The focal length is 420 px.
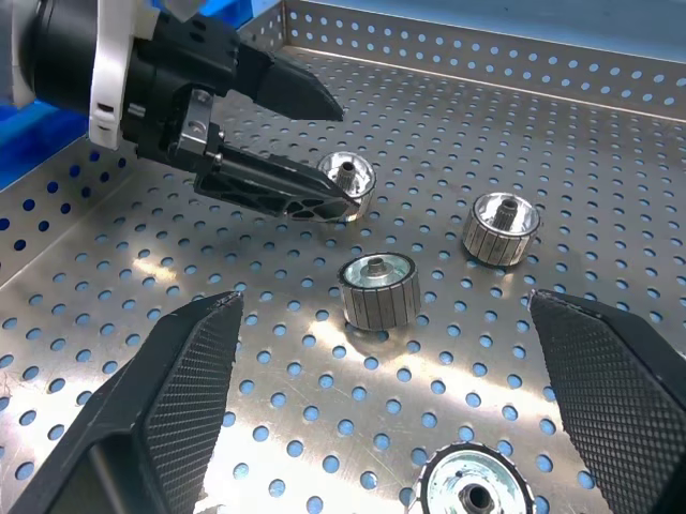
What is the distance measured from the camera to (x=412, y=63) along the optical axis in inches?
15.40

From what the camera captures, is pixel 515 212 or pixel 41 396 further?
pixel 515 212

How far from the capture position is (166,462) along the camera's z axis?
0.207ft

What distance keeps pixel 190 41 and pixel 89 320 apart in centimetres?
14.2

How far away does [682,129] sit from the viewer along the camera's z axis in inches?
13.27

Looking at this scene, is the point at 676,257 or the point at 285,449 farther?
the point at 676,257

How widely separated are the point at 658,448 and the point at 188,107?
0.590ft

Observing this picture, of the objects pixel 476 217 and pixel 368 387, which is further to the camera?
pixel 476 217

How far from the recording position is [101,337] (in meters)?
0.20

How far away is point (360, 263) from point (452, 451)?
0.09 metres

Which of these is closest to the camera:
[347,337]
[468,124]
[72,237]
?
[347,337]

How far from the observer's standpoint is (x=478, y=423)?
0.18 metres

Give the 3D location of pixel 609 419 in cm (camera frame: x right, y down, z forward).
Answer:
(4.7, 2.8, 7.3)

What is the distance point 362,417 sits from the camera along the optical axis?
0.18m

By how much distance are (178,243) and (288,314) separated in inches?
3.27

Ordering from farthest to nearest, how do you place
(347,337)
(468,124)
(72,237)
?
(468,124) → (72,237) → (347,337)

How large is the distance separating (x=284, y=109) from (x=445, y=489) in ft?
0.70

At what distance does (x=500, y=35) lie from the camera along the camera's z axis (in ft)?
1.13

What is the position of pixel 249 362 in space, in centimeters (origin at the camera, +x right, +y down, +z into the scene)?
(-4.1, 5.0, 19.7)

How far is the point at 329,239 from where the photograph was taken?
249 millimetres

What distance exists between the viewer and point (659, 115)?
347 millimetres

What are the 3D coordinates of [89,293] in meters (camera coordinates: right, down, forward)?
(-0.130, 0.020, 0.221)

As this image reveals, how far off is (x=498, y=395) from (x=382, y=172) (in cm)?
16.3
